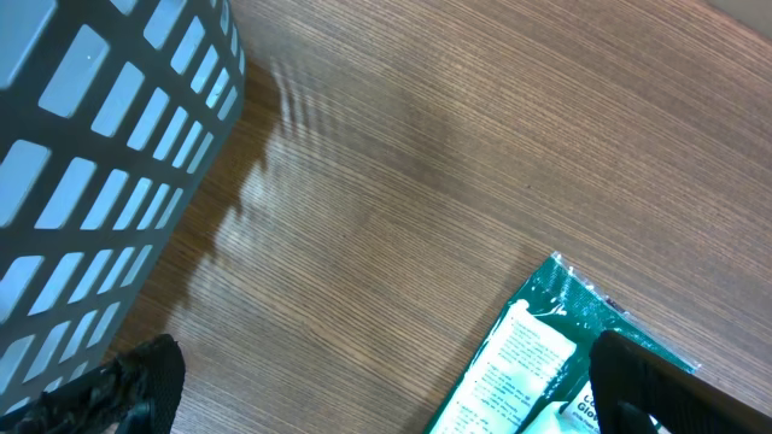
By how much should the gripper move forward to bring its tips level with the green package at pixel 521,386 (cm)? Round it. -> 12 cm
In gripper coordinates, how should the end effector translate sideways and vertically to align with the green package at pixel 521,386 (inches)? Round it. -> right: 4 in, down: 6 in
